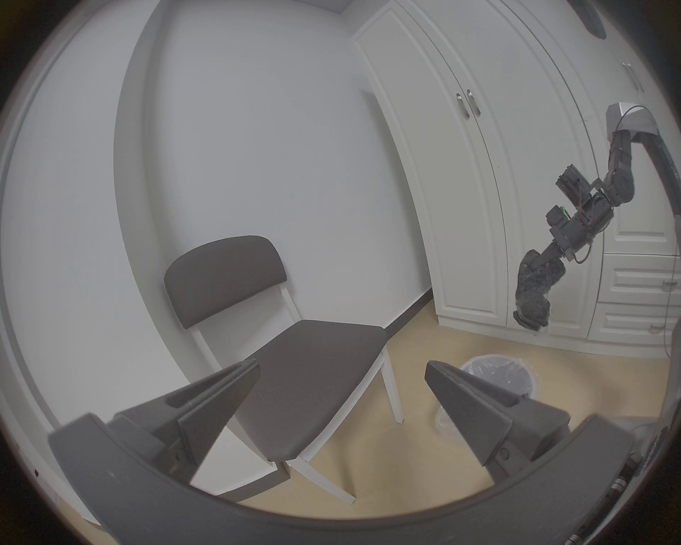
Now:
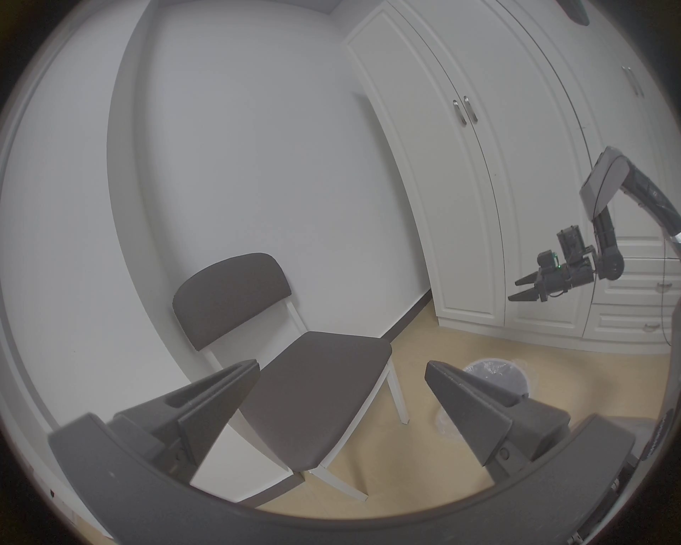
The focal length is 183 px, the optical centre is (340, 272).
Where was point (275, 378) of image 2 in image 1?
[263, 363]
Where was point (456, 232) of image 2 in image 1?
[458, 226]
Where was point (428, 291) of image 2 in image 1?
[429, 289]
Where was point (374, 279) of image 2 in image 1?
[373, 272]
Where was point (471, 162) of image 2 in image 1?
[474, 155]
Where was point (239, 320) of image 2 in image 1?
[230, 301]
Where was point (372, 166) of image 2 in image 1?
[376, 160]
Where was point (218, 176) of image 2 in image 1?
[221, 160]
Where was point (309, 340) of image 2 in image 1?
[302, 328]
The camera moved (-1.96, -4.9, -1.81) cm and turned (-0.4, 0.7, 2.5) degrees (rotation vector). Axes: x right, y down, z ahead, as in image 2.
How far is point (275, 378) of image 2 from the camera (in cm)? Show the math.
In image 1: (263, 363)
Lens distortion: too large to triangulate
Depth ≈ 46.6 cm
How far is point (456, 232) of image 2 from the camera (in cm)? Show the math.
In image 1: (458, 226)
Lens distortion: too large to triangulate
Depth ≈ 73.2 cm
